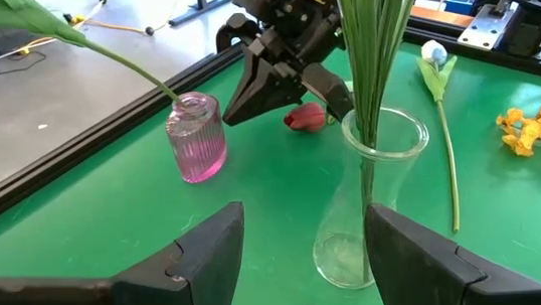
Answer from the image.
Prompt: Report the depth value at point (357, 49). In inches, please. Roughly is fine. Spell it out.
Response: six inches

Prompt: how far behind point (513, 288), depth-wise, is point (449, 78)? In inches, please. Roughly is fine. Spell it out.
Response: seventeen inches

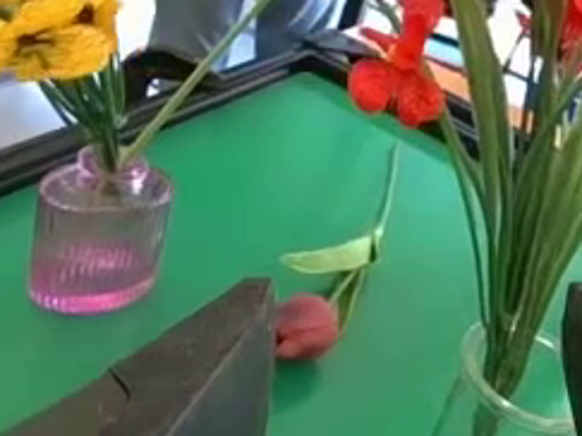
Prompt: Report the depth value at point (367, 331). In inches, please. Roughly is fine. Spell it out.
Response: eighteen inches

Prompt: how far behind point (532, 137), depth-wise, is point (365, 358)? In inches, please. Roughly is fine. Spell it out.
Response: nine inches

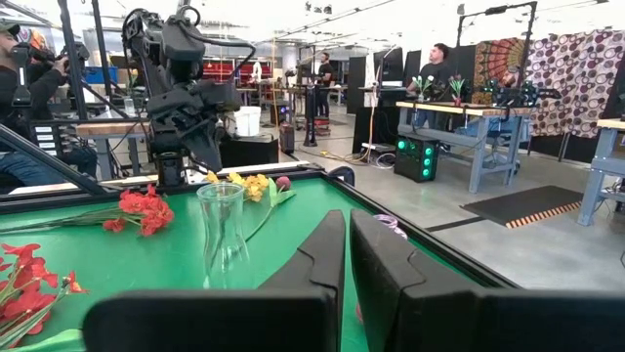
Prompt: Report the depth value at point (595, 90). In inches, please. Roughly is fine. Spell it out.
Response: one hundred forty-five inches

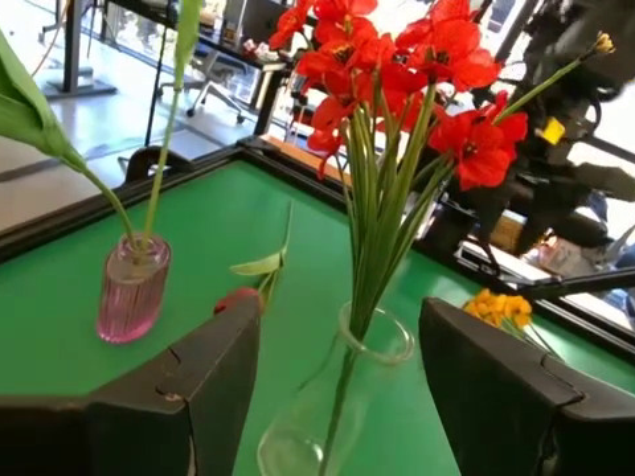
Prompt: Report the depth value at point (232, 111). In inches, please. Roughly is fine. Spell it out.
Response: one hundred forty-three inches

